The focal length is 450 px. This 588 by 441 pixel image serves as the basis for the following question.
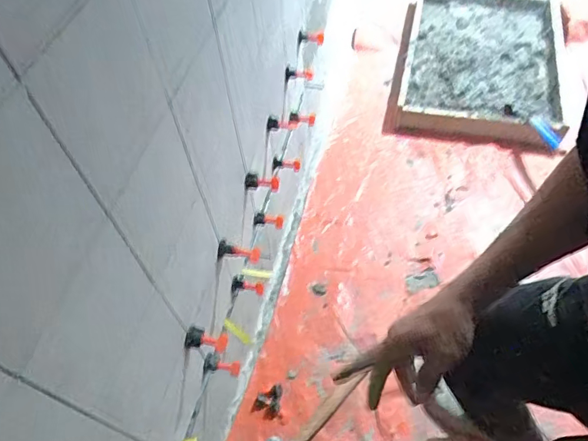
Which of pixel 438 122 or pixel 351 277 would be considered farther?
pixel 438 122

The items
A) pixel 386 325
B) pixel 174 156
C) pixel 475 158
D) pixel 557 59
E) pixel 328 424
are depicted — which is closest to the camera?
pixel 174 156

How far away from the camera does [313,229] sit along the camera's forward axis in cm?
137.2

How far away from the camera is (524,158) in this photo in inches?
58.48

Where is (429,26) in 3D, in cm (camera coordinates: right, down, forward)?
(55.6, -79.6, 189.3)

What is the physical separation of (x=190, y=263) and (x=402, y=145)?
1.117 m

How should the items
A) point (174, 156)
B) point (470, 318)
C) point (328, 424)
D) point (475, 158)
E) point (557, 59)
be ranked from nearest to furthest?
point (470, 318) → point (174, 156) → point (328, 424) → point (475, 158) → point (557, 59)

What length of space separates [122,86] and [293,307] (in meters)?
0.893

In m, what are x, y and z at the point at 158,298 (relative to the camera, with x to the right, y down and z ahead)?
(-0.167, 0.096, 0.548)

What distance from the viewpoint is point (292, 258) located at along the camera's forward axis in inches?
52.37

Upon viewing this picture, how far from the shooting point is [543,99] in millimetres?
1605

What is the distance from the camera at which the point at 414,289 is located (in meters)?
1.251

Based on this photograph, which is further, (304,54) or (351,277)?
(351,277)

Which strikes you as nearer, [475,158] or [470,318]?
[470,318]

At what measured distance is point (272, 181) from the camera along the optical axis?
0.810 metres

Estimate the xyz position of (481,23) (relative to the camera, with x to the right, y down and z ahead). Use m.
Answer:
(0.762, -0.803, 1.897)

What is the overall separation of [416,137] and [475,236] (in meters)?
0.424

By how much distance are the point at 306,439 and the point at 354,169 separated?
33.82 inches

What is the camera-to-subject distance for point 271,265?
1.287m

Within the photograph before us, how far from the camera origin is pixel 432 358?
0.467 m

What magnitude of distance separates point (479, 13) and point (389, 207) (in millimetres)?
1078

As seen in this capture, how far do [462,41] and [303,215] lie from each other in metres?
1.028

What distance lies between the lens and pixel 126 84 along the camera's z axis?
1.489ft
